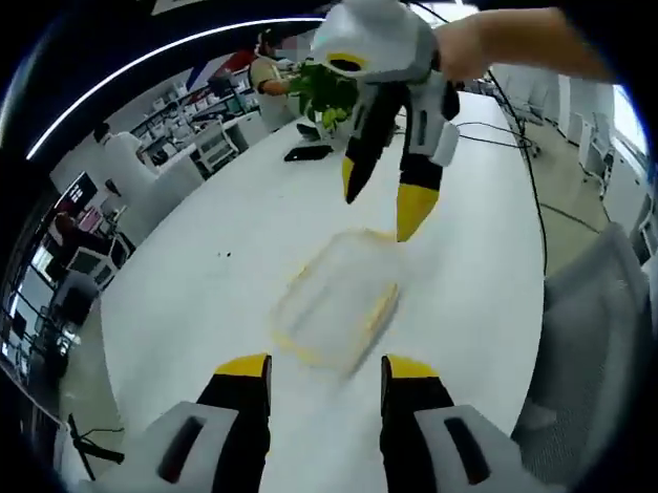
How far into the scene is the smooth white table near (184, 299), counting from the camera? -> About 40.3 cm.
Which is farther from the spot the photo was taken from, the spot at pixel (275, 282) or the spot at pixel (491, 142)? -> the spot at pixel (491, 142)
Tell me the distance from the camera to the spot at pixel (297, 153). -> Approximately 73.9 cm.
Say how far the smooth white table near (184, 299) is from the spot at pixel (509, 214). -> About 70.5 cm apart.
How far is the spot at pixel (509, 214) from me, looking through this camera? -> 33.1 cm from the camera.
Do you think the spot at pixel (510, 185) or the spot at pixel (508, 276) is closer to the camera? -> That's the spot at pixel (508, 276).
